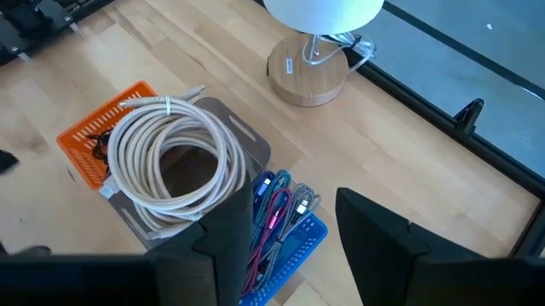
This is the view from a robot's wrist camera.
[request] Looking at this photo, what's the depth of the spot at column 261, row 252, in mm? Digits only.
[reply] 358
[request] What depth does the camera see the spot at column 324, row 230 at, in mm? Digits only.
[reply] 352
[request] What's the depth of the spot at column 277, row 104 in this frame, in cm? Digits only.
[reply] 48.8
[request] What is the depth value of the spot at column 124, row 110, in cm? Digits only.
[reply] 44.5
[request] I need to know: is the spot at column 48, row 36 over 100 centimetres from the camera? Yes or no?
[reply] no
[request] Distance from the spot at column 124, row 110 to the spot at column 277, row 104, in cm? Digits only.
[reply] 25.2
